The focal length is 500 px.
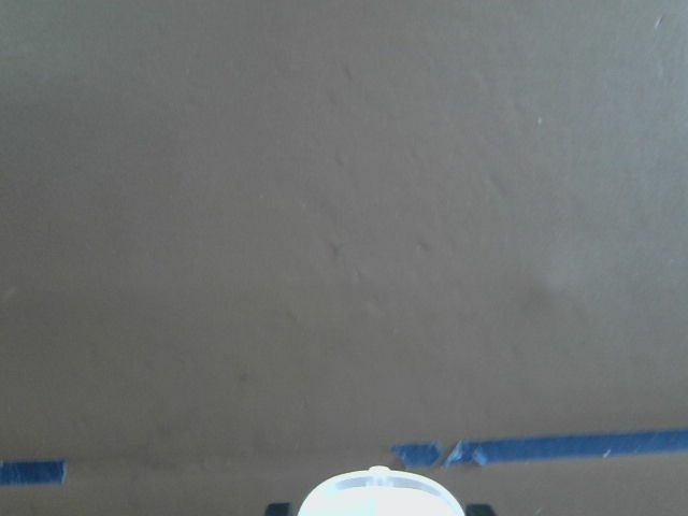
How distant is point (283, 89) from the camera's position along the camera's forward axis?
229 millimetres

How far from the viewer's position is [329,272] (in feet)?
0.74

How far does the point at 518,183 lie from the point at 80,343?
0.685 feet

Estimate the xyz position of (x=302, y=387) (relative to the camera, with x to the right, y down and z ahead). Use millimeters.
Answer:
(-18, 56, 221)

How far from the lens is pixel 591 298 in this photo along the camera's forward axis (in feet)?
0.74

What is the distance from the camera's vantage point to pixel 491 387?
0.730 ft

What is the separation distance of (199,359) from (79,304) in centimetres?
5.9

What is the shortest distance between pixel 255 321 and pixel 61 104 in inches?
5.20

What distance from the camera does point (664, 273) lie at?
22.8 cm

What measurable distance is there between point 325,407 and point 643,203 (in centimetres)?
17.2

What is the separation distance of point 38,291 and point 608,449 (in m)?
0.26

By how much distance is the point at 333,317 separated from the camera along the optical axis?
22.3 centimetres

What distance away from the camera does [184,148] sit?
0.23m

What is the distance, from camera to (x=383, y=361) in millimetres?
222

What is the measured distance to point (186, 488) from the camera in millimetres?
217

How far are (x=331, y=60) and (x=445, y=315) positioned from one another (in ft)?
0.42

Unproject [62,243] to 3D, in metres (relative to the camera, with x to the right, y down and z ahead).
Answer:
(-0.125, -0.008, 0.222)

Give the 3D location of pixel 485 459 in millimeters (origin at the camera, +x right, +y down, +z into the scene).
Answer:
(62, 88, 221)
